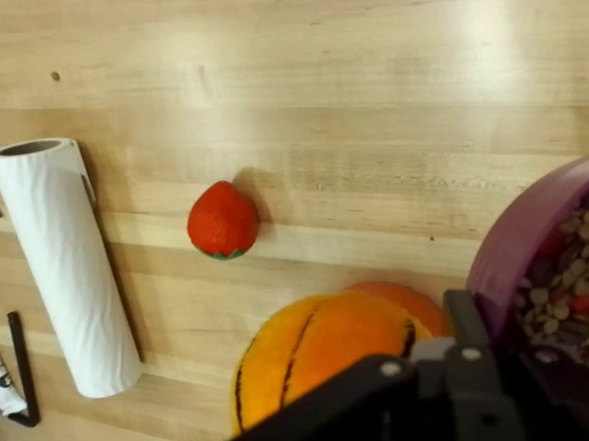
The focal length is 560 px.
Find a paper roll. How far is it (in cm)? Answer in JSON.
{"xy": [37, 167], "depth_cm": 38.0}
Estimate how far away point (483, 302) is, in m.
0.160
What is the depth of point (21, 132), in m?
0.425
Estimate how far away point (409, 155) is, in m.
0.325
